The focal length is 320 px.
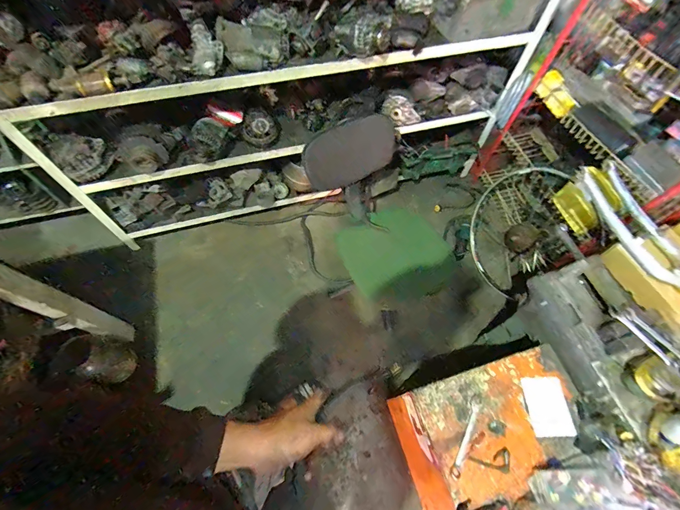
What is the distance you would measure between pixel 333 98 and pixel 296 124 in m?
0.16

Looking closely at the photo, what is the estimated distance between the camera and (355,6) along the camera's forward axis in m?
1.03

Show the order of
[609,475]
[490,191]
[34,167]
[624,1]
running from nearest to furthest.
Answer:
[609,475]
[624,1]
[34,167]
[490,191]

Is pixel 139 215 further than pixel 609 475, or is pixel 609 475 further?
pixel 139 215

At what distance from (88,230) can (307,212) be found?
967mm

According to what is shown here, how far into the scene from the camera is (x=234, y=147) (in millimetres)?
1150

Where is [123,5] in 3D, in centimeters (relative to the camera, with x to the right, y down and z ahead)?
(-51.9, -59.9, 77.4)

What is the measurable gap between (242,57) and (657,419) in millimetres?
1390

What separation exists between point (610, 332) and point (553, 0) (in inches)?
38.60

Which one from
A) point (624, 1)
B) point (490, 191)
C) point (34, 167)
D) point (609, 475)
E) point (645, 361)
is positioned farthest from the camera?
point (490, 191)

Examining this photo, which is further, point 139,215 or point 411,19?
point 139,215

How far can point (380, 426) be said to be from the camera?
115.5 centimetres

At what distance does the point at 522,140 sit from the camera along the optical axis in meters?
1.36

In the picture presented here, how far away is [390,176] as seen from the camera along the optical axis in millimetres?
1400

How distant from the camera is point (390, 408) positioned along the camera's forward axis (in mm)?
1177

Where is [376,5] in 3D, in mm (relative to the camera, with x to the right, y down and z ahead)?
(116, -795, 1029)

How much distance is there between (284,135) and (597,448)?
1.29m

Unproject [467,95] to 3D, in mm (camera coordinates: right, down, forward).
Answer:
(500, -624, 1264)

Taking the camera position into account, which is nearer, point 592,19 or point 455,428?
point 455,428

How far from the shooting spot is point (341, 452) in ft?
3.69

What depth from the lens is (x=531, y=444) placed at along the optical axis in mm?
781

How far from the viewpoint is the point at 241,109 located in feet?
3.88

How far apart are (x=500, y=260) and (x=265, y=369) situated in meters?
1.11
